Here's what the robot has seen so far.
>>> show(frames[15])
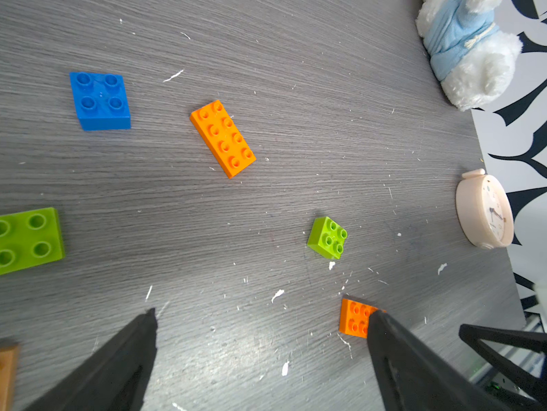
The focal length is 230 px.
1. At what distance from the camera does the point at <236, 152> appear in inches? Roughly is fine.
8 inches
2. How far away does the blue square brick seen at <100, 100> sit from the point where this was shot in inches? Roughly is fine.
6 inches
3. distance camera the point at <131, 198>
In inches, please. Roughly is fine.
7 inches
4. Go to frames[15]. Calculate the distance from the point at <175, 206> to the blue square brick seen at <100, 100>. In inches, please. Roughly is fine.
3 inches
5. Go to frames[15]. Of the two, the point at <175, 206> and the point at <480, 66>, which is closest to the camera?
the point at <175, 206>
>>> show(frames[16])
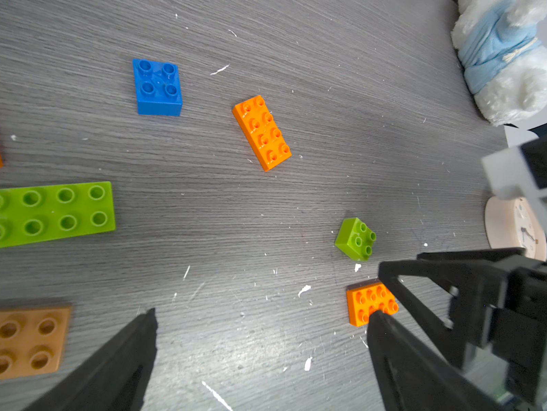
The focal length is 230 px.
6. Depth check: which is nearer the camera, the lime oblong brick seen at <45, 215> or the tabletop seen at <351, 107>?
the lime oblong brick
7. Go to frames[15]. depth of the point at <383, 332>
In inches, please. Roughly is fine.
4 inches
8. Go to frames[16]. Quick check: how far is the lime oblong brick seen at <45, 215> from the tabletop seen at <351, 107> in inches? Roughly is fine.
13 inches
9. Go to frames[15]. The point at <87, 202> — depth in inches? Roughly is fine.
6 inches
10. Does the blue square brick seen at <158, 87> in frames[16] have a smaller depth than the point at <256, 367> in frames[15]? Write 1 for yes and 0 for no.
1
